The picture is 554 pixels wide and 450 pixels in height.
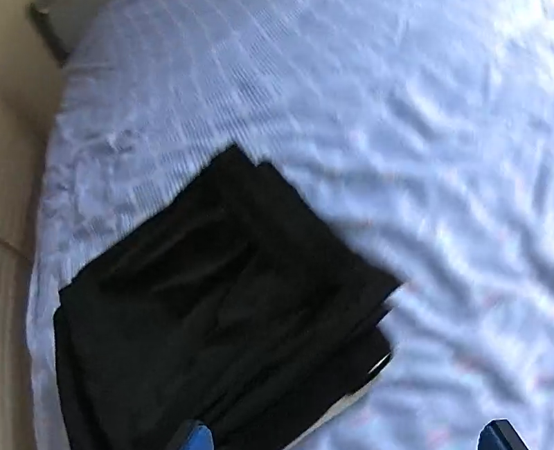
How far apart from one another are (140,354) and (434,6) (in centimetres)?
66.6

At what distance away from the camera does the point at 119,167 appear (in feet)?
2.30

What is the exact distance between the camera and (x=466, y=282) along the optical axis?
13.60 inches

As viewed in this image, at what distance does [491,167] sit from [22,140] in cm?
202.7

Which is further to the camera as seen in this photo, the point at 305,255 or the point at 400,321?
the point at 400,321

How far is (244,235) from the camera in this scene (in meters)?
0.35

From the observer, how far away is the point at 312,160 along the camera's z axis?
1.653 ft

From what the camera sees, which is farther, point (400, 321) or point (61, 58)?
point (61, 58)

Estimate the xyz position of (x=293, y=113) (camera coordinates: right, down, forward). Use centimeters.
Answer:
(1.9, -15.3, 57.2)

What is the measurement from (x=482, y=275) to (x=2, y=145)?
193.5 cm

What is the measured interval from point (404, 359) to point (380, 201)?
167 mm

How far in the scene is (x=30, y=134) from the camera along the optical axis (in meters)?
1.87

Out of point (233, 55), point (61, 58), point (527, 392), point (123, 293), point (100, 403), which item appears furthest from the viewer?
point (61, 58)

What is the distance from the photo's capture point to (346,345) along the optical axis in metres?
0.29

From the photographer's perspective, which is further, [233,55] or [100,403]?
[233,55]

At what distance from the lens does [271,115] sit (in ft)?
1.92

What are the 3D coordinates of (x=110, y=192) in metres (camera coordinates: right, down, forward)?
(-0.274, -0.062, 0.669)

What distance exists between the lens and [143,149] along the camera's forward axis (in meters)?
0.69

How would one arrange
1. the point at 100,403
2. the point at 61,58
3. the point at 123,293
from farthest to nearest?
the point at 61,58 > the point at 123,293 > the point at 100,403

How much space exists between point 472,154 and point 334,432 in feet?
1.03

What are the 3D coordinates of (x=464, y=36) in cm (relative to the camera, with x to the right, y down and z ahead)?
(25.7, -29.1, 54.5)

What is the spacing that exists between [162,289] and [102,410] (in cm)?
12.3

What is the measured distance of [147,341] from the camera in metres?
0.35
